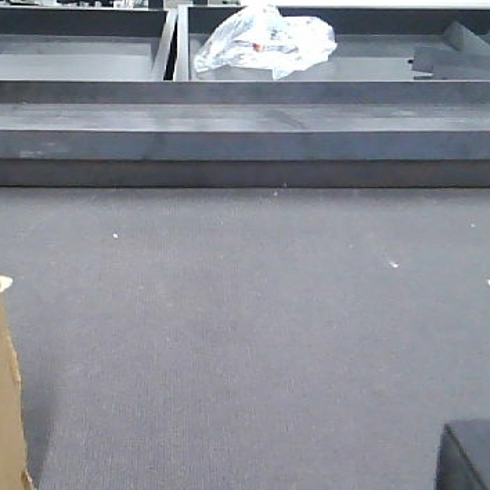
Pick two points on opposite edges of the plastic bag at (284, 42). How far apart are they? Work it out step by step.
True span ~ 28.7 cm
Edge pixels: (208, 38), (336, 45)
Span in the image = sqrt((336 - 208)**2 + (45 - 38)**2) = 128 px
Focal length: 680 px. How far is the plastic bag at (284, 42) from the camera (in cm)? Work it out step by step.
Distance from the camera = focal length * true span / span in the image = 680 * 28.7 / 128 = 152.5 cm
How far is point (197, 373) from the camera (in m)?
0.589
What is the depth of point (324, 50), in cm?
150.1
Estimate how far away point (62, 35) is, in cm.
162.3
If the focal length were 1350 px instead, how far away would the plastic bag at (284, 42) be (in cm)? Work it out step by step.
Distance from the camera = focal length * true span / span in the image = 1350 * 28.7 / 128 = 302.7 cm
